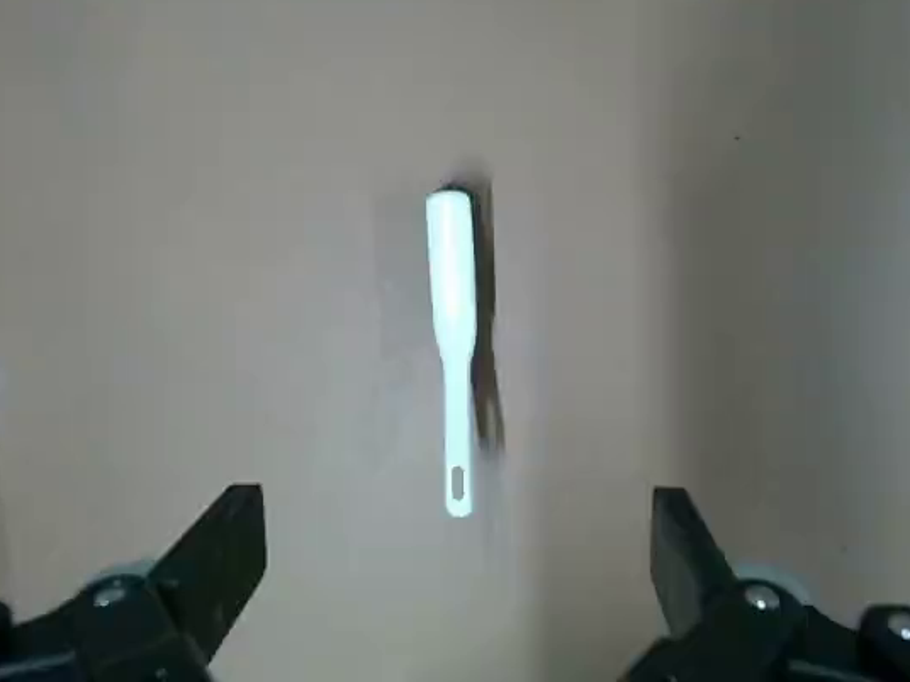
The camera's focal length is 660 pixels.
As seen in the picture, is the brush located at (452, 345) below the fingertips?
Nope.
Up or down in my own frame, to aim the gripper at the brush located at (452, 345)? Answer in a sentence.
Shift down.
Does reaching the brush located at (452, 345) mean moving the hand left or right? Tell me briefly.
Looks like left.
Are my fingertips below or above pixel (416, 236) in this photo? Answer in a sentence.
In the photo, the fingertips are below pixel (416, 236).
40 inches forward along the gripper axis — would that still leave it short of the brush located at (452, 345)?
Nope.
